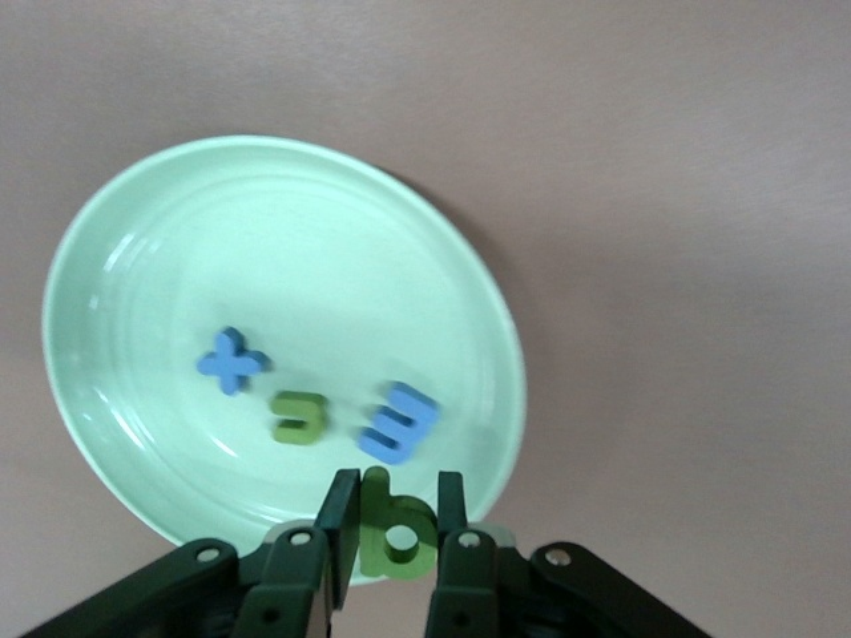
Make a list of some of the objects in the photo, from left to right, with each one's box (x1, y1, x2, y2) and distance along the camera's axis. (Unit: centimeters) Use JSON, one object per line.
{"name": "light green plate", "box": [43, 137, 525, 553], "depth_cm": 21.3}
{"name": "blue plus sign", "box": [197, 327, 270, 396], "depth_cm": 22.5}

